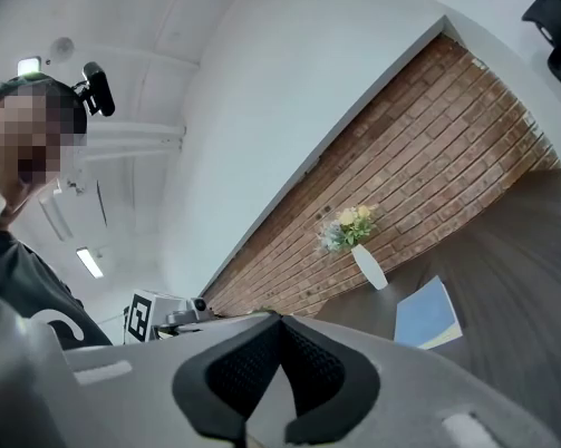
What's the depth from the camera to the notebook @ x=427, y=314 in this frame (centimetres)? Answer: about 28.4 cm
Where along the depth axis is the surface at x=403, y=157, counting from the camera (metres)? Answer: about 0.600 m
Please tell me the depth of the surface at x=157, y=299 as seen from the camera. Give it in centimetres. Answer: about 15.4 cm
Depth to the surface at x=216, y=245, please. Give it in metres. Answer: about 1.411 m
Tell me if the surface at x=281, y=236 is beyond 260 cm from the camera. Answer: no
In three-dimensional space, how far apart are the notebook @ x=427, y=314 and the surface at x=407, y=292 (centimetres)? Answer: about 16.6 cm
